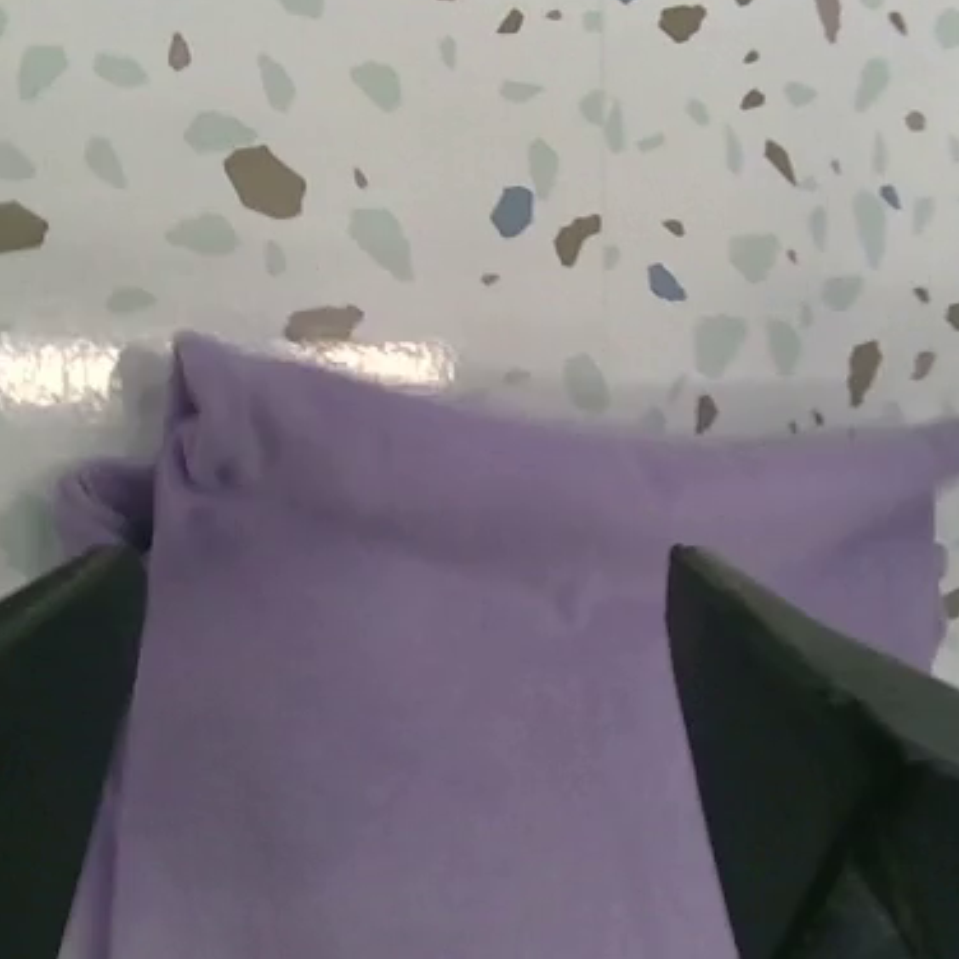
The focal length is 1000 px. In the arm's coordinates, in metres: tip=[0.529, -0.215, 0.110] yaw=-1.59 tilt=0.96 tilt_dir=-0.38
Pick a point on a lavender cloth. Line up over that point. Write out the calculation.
Lavender cloth: at (401, 781)
Spot straight below the gripper: (236, 517)
Offset right in the image ≈ 0.044 m
Offset up in the image ≈ -0.069 m
Image right, in the arm's axes = (cos(yaw), sin(yaw)) = (cos(-1.59), sin(-1.59)) = (-0.019, -1.000)
Image up, in the arm's axes = (-sin(yaw), cos(yaw)) = (1.000, -0.019)
Move = offset right × image right + offset up × image up = 0.044 × (-0.019, -1.000) + (-0.069) × (1.000, -0.019) = (-0.070, -0.043) m
Target = tip + move = (0.529, -0.215) + (-0.070, -0.043) = (0.459, -0.258) m
Length of the move = √((-0.070)² + (-0.043)²) = 0.082 m
Already lined up (within 0.02 m)? 0.082 ≥ 0.02, so no
